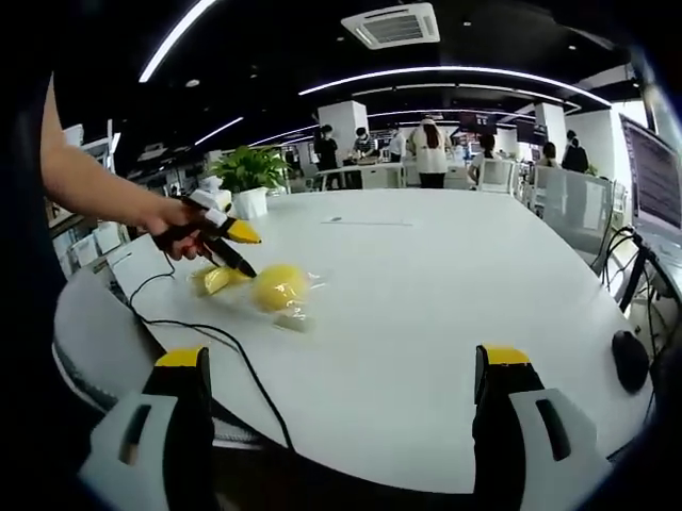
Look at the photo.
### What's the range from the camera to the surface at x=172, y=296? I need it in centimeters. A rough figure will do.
37cm

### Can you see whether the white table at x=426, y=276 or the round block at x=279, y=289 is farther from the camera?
the white table

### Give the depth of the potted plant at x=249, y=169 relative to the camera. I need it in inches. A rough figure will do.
33in

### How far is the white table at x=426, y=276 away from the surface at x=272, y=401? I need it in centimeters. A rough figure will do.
30cm

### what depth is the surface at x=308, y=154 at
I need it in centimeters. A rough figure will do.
546cm

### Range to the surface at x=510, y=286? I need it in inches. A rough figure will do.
11in

